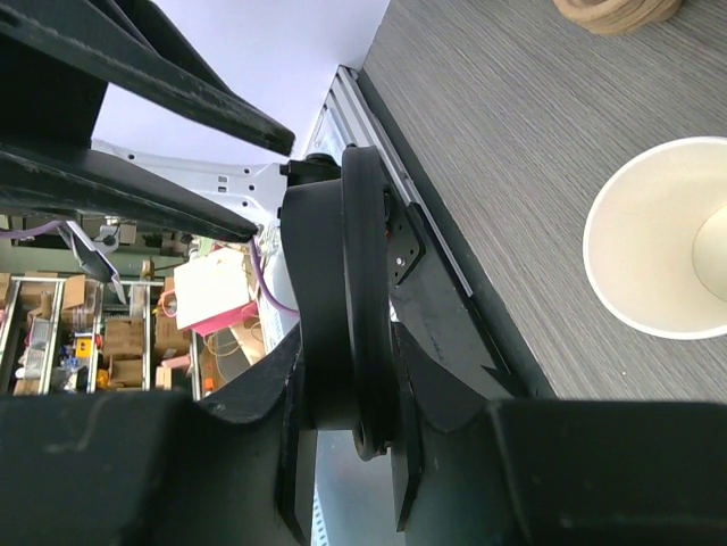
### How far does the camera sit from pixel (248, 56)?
689 mm

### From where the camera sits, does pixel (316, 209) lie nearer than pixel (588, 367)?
yes

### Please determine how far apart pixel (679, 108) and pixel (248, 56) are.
607 mm

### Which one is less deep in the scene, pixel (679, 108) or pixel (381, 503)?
pixel (679, 108)

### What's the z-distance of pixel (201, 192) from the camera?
447 mm

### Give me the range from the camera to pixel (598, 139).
327 mm

